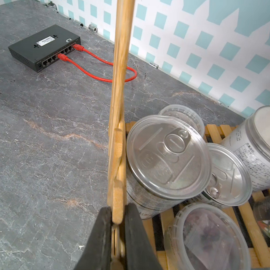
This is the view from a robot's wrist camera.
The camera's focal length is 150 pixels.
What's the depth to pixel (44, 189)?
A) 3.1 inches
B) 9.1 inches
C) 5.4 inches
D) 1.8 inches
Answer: B
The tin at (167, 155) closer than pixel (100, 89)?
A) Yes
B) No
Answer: A
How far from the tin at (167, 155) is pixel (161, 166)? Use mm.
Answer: 13 millimeters
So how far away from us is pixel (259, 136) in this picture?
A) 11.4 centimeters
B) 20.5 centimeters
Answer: B
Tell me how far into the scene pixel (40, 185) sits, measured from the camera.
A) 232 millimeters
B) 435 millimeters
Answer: A
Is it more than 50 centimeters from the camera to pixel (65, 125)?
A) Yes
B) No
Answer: B
